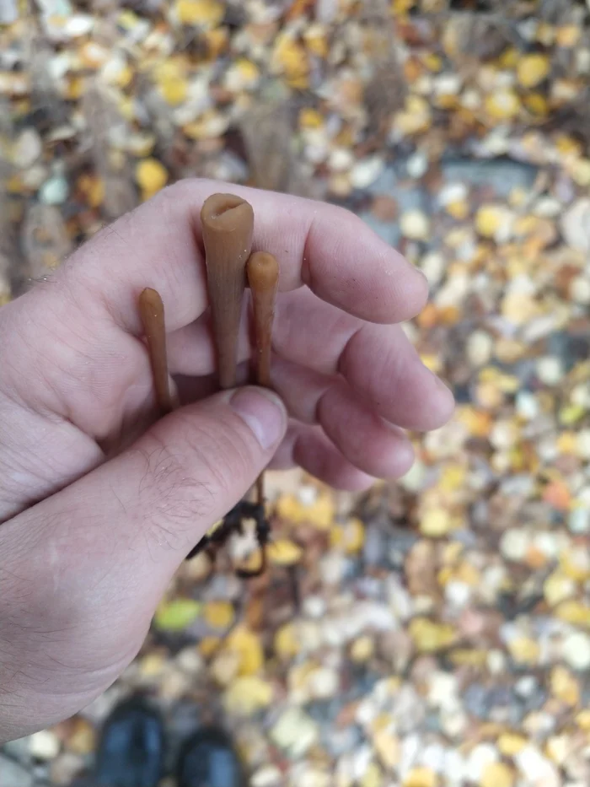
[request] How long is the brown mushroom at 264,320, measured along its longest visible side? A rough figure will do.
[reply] I'd put the brown mushroom at 264,320 at 5 centimetres.
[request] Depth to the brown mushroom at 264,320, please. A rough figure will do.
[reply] About 19 centimetres.
